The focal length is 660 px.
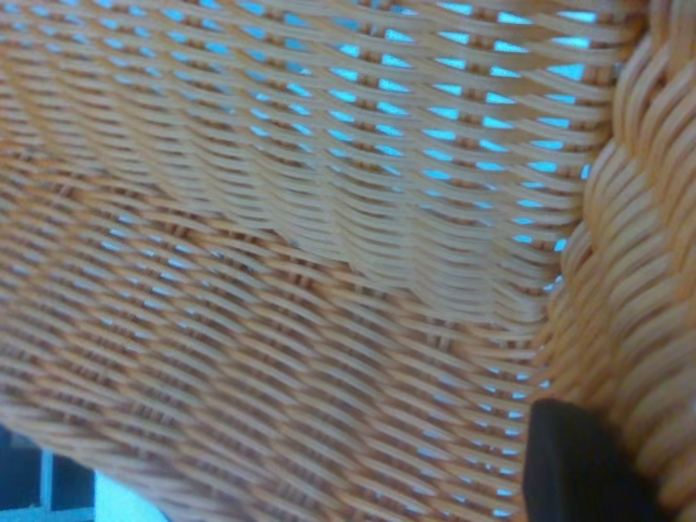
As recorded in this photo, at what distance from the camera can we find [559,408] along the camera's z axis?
0.114 meters

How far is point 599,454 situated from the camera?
9.9 cm

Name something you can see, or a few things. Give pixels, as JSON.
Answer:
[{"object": "brown basket", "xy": [272, 272]}]

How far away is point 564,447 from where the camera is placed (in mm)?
102

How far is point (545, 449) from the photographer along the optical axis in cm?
11.2
